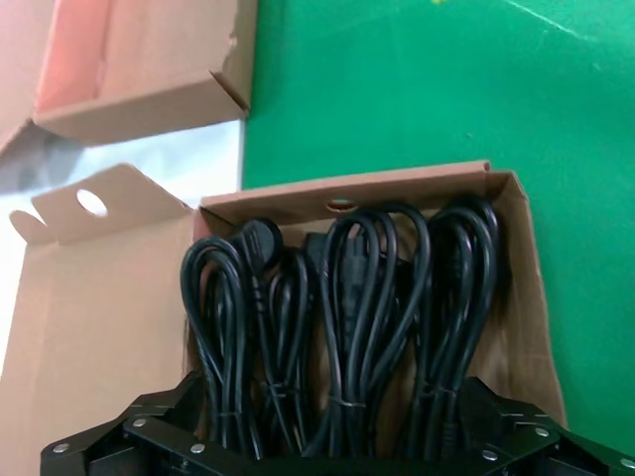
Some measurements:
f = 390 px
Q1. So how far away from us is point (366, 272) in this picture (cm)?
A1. about 20.4 centimetres

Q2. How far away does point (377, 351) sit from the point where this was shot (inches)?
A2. about 7.8 inches

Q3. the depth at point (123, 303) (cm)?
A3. about 26.6 centimetres

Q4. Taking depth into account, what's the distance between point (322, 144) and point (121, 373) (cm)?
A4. about 20.6 centimetres

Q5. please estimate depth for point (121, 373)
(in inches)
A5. about 9.9 inches

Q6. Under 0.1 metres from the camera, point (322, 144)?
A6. no

